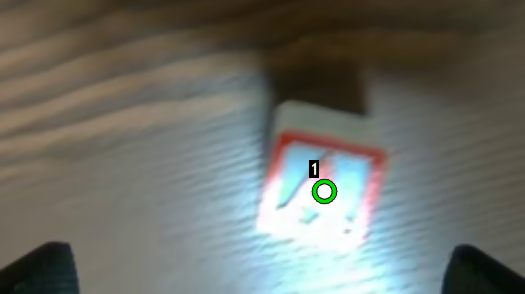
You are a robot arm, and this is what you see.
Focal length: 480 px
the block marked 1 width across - 1.2 inches
